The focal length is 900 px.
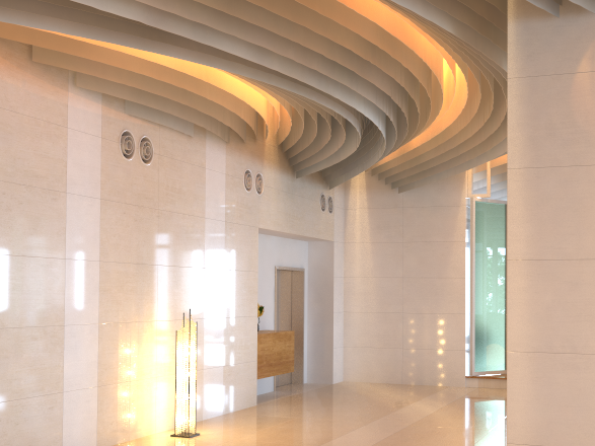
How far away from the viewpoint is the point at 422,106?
1211 cm

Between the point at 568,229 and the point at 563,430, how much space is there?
1.34 m

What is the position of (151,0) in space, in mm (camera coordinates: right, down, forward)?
(-997, -1515, 6185)

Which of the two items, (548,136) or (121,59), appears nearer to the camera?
(548,136)

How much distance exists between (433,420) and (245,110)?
4.69m

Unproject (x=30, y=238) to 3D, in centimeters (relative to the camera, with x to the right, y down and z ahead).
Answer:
(-246, 15, 823)

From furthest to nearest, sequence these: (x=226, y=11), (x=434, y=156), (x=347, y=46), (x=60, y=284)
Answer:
(x=434, y=156), (x=60, y=284), (x=347, y=46), (x=226, y=11)

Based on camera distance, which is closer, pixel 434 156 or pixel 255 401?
pixel 255 401

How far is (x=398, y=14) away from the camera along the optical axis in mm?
7802

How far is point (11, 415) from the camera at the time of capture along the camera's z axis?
789 centimetres

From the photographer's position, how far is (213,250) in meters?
11.8

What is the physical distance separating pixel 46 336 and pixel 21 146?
1.79 meters

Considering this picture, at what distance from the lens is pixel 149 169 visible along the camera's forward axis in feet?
33.8

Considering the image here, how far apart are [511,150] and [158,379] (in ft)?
18.5

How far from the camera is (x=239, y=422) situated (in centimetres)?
1126

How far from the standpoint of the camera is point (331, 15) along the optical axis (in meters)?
7.31

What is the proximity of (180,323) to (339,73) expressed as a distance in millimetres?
4057

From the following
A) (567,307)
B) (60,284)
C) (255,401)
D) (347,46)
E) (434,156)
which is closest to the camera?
(567,307)

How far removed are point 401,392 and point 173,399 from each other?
5396 mm

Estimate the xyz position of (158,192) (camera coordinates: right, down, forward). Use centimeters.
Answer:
(-162, -36, 1047)

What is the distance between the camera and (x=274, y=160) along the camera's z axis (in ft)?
45.4

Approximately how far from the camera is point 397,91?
972 centimetres

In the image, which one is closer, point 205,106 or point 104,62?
point 104,62
